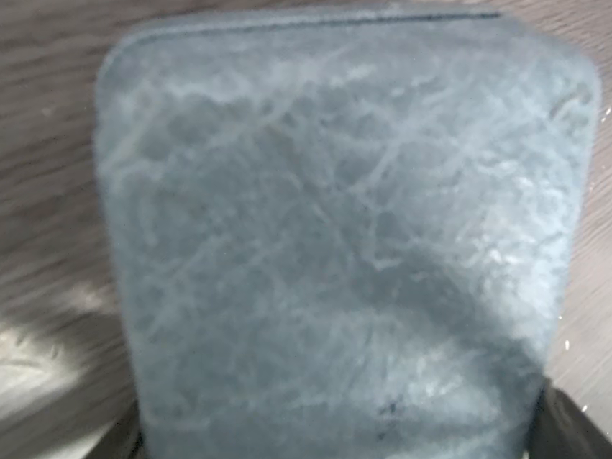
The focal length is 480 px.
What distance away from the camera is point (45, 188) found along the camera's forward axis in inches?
2.99

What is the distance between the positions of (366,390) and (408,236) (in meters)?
0.024

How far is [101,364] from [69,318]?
0.012m

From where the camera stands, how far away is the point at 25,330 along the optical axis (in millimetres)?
85

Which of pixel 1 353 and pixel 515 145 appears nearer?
pixel 515 145

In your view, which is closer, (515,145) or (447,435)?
(515,145)

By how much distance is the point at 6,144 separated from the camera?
0.231 ft

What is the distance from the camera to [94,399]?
9.8cm

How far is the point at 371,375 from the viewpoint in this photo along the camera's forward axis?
0.075m

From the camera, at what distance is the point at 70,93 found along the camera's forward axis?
7.2 cm

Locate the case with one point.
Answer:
[332, 218]

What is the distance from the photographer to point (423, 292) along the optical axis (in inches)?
2.75

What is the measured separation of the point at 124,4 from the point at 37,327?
0.051m

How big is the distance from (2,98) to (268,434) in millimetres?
59

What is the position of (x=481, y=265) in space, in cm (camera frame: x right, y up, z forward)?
(2.5, -0.5, 6.9)

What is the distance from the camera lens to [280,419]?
0.076 meters

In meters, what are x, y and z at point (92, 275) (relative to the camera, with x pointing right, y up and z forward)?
(-0.036, -0.007, 0.087)
